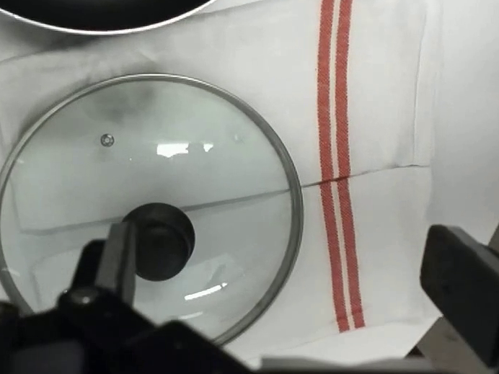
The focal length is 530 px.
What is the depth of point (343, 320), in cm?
47.2
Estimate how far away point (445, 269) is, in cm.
14.6
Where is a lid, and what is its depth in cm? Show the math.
Pixel: (152, 139)
Opposite edges: (0, 177), (301, 225)
Size in pixels = sqrt((301 - 0)**2 + (225 - 177)**2) = 305 px
True size ~ 24.3 cm
Depth = focal length * true size / size in pixels = 530 * 24.3 / 305 = 42.2 cm
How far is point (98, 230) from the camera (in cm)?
42.5
